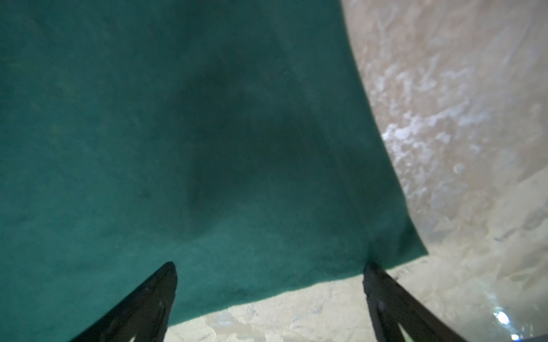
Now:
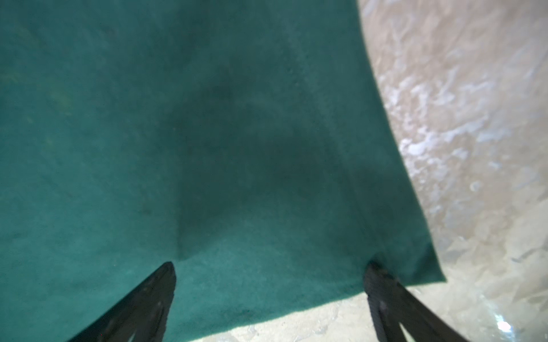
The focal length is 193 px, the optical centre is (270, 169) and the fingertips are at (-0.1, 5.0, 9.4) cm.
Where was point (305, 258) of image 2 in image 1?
[295, 239]
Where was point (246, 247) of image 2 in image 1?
[240, 229]
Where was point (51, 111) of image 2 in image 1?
[57, 99]
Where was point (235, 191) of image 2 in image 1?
[230, 175]
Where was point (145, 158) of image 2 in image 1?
[145, 144]
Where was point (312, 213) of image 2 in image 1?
[302, 196]
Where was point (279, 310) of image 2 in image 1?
[272, 289]
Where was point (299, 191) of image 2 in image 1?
[291, 174]
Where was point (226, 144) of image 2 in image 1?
[220, 129]
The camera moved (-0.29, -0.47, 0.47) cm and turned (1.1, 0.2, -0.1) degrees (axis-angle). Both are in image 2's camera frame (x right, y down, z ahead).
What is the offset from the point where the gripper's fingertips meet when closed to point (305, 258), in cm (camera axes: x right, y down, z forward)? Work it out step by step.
Same point in image 1: (295, 239)
Lens distortion: small, but non-square pixels can throw off triangulation
Depth ~ 9.8 cm
Right of the camera ~ 1.8 cm
Down from the camera ~ 4.3 cm
From the fingertips = (right, down, depth) - fingertips = (1.8, 4.3, 9.8) - (-0.1, 5.0, 9.4) = (1.9, -0.7, 0.4) cm
Between the fingers? maybe
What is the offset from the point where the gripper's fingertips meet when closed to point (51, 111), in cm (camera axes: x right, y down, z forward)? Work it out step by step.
Same point in image 1: (57, 99)
Lens distortion: small
Corrected for the turn = (57, 99) rotated by (-1.1, -0.2, 0.1) degrees = (57, 103)
Parallax in y = 103 - 111 = -8 px, too small to triangulate
Depth ~ 8.1 cm
Right of the camera = (x - centre x) * depth / focal length = (51 - 270) * 8.1 / 193 = -9.2 cm
Down from the camera = (y - centre y) * depth / focal length = (111 - 169) * 8.1 / 193 = -2.4 cm
From the fingertips = (right, down, depth) - fingertips = (-9.2, -2.4, 8.1) - (-0.1, 5.0, 9.4) = (-9.1, -7.4, -1.3) cm
Between the fingers? no
